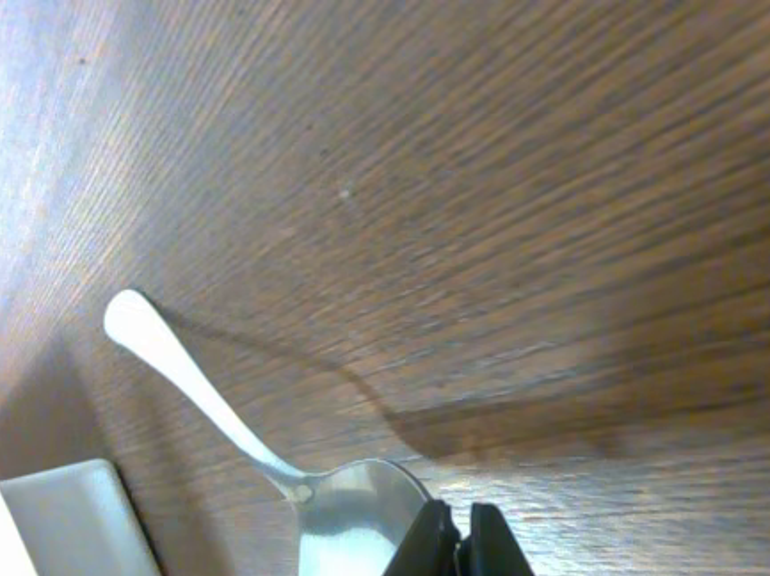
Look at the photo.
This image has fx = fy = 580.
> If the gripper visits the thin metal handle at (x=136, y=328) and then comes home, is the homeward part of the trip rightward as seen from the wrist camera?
Yes
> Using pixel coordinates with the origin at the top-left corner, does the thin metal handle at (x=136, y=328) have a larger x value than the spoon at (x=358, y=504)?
No
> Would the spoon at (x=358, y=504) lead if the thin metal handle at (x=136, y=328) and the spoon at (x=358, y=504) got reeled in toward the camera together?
Yes
